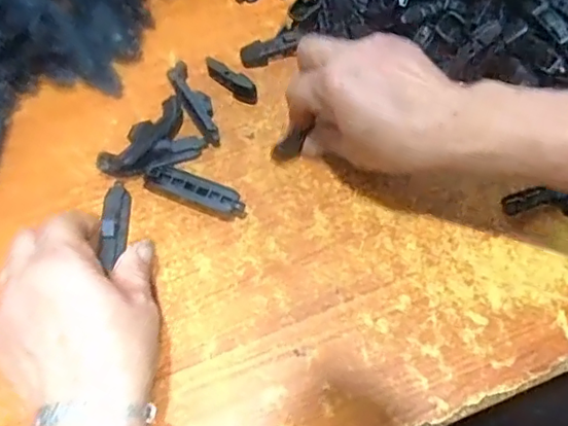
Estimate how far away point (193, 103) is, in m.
0.439
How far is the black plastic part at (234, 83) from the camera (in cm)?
45.6
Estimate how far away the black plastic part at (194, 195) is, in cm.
41.3
